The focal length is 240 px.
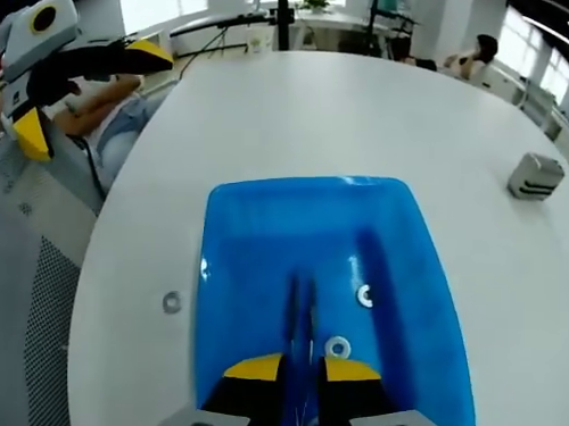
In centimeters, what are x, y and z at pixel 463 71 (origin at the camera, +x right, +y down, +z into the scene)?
(135.7, -118.5, 124.9)

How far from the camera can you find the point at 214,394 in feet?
0.196

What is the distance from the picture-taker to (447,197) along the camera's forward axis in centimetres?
20.5

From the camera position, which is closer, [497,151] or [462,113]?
[497,151]

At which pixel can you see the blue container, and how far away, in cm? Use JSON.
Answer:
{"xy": [388, 232], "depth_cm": 15.0}

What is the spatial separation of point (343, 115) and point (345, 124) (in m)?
0.025

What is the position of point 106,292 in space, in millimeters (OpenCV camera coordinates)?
(-146, 59, 148)

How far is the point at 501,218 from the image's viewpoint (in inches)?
7.45

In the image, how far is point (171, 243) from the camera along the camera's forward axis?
176mm

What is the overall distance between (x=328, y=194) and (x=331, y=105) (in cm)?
22.4

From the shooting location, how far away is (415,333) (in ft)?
0.356

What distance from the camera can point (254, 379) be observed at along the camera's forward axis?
72 millimetres

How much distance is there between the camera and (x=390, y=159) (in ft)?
0.780

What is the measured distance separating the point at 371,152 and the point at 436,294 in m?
0.181

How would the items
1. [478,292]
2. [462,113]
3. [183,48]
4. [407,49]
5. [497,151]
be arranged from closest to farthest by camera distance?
[478,292] < [497,151] < [462,113] < [407,49] < [183,48]

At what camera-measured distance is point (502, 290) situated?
0.139m

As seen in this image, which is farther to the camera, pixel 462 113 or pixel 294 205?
pixel 462 113

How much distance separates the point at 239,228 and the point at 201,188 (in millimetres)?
79

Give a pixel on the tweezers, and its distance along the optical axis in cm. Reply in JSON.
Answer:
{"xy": [310, 309], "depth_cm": 14.0}
